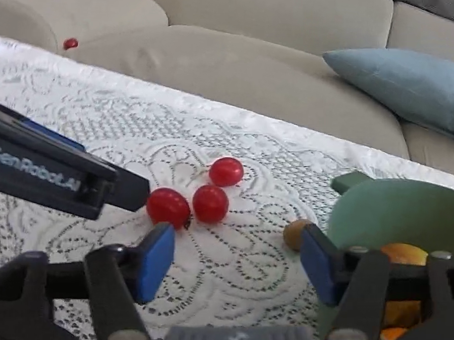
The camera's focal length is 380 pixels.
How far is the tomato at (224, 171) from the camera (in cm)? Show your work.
Real size ~ 3.3 cm
Edge pixels: (209, 176), (242, 167)
Size in the image = sqrt((242 - 209)**2 + (176 - 167)**2) = 34 px
Distance from the camera = focal length * real size / size in the image = 380 * 3.3 / 34 = 36.9 cm
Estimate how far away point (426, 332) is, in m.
0.053
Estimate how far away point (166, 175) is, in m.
0.358
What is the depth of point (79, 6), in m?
0.891
